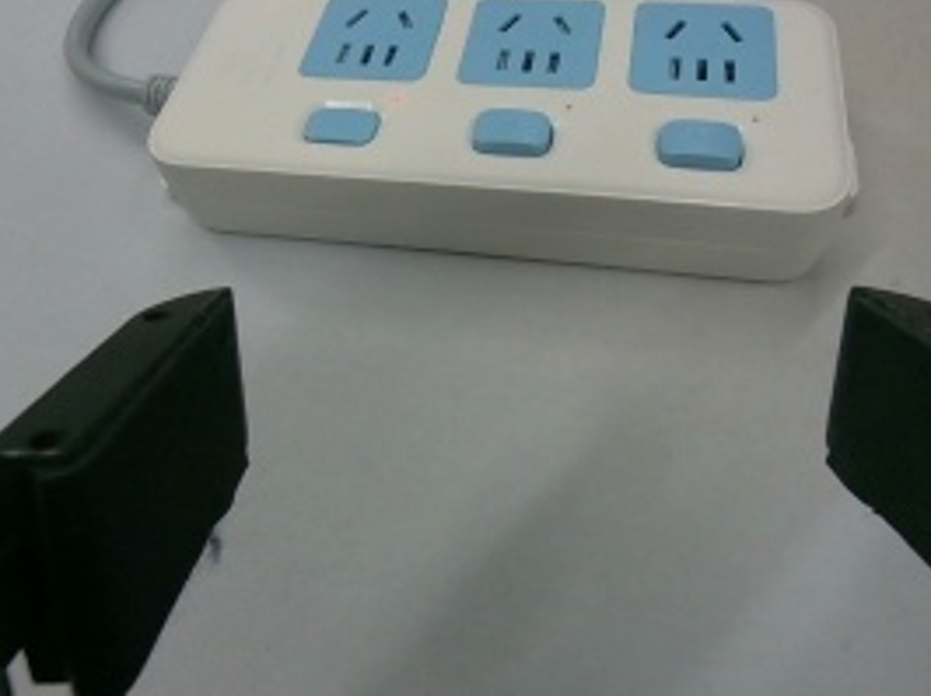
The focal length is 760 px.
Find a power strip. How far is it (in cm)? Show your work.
Location: (589, 127)
Opposite edges: (167, 111), (849, 143)
Apparent span = √((849 - 167)² + (143 - 111)²) = 683 px
True span ≈ 16.6 cm
Depth = focal length · true span / apparent span = 760 · 16.6 / 683 = 18.5 cm
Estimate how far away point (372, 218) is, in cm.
18.8
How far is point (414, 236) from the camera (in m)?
0.191
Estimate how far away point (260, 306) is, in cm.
19.3
